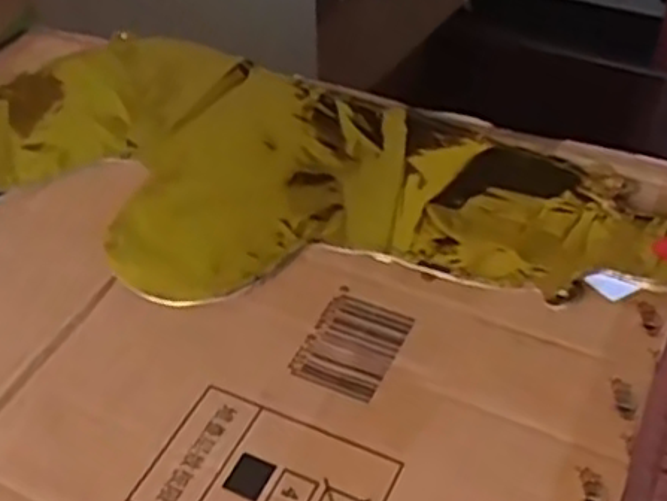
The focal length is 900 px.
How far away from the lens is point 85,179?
0.49 meters

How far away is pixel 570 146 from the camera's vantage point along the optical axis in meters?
0.52

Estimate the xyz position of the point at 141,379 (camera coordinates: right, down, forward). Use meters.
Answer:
(-0.084, 0.056, 0.387)

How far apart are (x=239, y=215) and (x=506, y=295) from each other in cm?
14.0

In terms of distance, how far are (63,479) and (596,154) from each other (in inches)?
13.18

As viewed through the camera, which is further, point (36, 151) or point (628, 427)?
point (36, 151)

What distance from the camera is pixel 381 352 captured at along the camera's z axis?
0.41 meters

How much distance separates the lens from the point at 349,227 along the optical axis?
46.4 cm

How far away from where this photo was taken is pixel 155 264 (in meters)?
0.44

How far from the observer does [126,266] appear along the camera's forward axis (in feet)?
1.44

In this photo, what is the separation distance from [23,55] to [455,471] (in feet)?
1.44

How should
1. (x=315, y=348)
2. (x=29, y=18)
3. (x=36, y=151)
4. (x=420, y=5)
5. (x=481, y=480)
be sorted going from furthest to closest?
(x=420, y=5) → (x=29, y=18) → (x=36, y=151) → (x=315, y=348) → (x=481, y=480)

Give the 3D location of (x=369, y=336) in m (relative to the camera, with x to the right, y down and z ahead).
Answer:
(0.016, 0.039, 0.412)

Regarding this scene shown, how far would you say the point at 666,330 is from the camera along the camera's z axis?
1.364ft

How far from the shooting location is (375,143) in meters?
0.52

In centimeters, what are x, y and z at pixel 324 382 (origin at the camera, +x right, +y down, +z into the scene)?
(-0.4, 5.8, 39.1)

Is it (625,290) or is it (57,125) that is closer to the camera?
(625,290)

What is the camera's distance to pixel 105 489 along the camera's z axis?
13.69 inches

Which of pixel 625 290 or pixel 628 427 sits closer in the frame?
pixel 628 427

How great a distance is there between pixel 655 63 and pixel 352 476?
233.4 cm

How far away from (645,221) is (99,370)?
0.28m

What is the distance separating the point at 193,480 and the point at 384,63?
5.439ft

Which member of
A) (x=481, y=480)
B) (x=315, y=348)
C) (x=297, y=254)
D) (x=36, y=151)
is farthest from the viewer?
(x=36, y=151)
